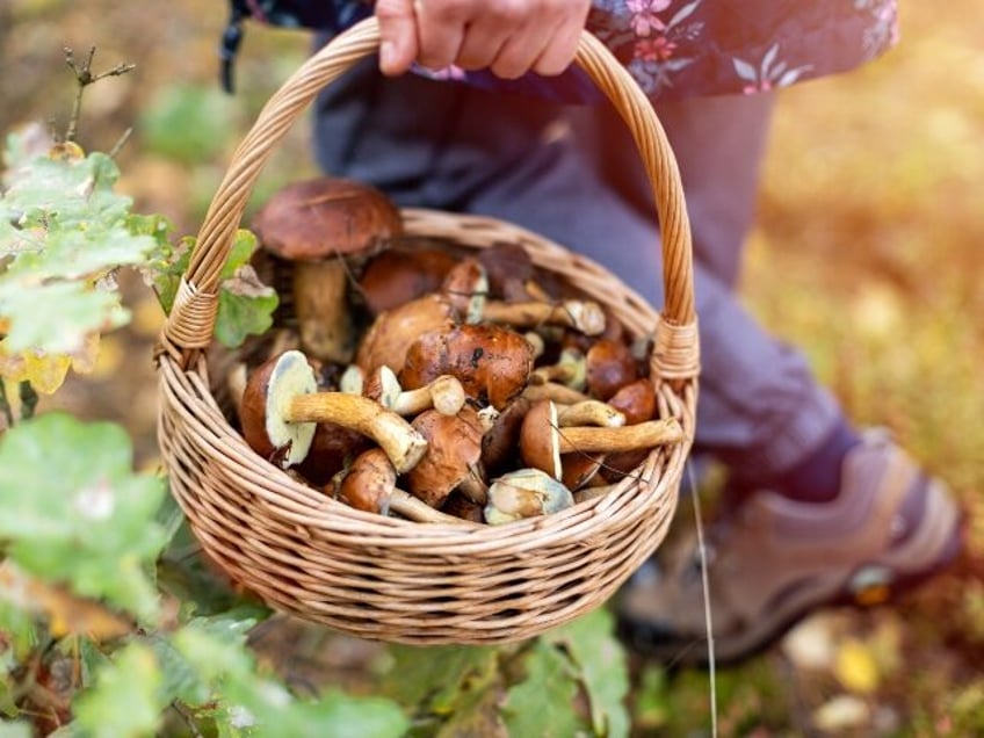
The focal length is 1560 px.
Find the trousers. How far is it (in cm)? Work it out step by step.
Position in the image: (601, 222)
Endpoints: (360, 64), (838, 407)
Apparent size = √((838 - 360)² + (407 - 64)²) = 588 px
Real size ≈ 43.2 cm
Depth = focal length × real size / apparent size = 1560 × 43.2 / 588 = 114.6 cm
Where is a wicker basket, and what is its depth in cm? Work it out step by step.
Position in the image: (409, 552)
Endpoints: (246, 585), (682, 200)
Apparent size = √((682 - 246)² + (585 - 200)²) = 582 px
Real size ≈ 31.4 cm
Depth = focal length × real size / apparent size = 1560 × 31.4 / 582 = 84.2 cm
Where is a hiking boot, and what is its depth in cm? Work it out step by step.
Position in the image: (795, 561)
Endpoints: (621, 632), (948, 493)
Apparent size = √((948 - 621)² + (632 - 493)²) = 355 px
Real size ≈ 28.6 cm
Depth = focal length × real size / apparent size = 1560 × 28.6 / 355 = 125.7 cm
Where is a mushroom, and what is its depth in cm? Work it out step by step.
Position in the image: (326, 253)
Endpoints: (322, 357), (326, 176)
Apparent size = √((326 - 322)² + (357 - 176)²) = 181 px
Real size ≈ 11.3 cm
Depth = focal length × real size / apparent size = 1560 × 11.3 / 181 = 97.4 cm
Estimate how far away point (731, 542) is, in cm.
128.4
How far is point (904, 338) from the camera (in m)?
1.48
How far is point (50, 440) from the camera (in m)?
0.69
